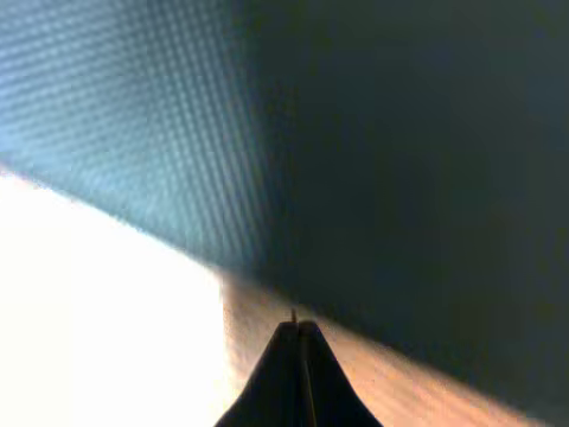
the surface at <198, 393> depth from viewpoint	12.7 centimetres
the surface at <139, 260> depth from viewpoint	11.8 centimetres
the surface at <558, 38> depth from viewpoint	11.1 centimetres
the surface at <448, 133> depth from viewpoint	11.3 centimetres
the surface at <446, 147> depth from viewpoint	11.3 centimetres
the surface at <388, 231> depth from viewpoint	11.7 centimetres
